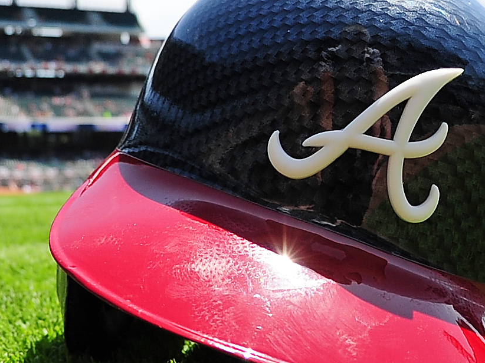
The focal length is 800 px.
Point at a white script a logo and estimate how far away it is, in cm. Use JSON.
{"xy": [375, 143], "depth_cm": 35.2}
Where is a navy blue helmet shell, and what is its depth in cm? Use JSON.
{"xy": [363, 109], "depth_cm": 35.8}
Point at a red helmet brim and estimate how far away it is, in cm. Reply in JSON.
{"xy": [295, 294], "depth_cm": 32.8}
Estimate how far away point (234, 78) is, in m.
0.387
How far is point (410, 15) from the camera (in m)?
0.379
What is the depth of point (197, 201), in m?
0.377
